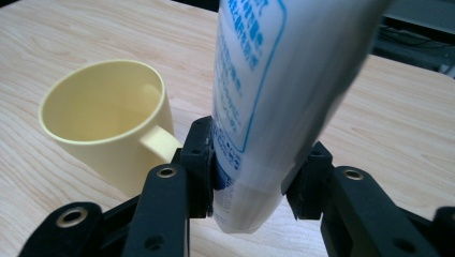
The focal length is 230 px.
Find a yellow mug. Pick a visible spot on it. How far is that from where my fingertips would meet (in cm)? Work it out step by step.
Where the fingertips would meet: pixel (245, 142), depth ≈ 11.2 cm
Yellow mug: pixel (106, 119), depth ≈ 21.9 cm
Ahead = object depth − fingertip depth = 21.9 − 11.2 = 10.7 cm
Right of the fingertips ≈ -12.2 cm
Down from the fingertips ≈ -1.5 cm
Distance = √(ahead² + right² + down²) = √(10.7² + (-12.2)² + (-1.5)²) = 16.3 cm
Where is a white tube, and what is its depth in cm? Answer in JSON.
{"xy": [293, 43], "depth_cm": 4.2}
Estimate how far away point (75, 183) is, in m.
0.232
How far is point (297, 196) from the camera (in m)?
0.082
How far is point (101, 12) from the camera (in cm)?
45.6
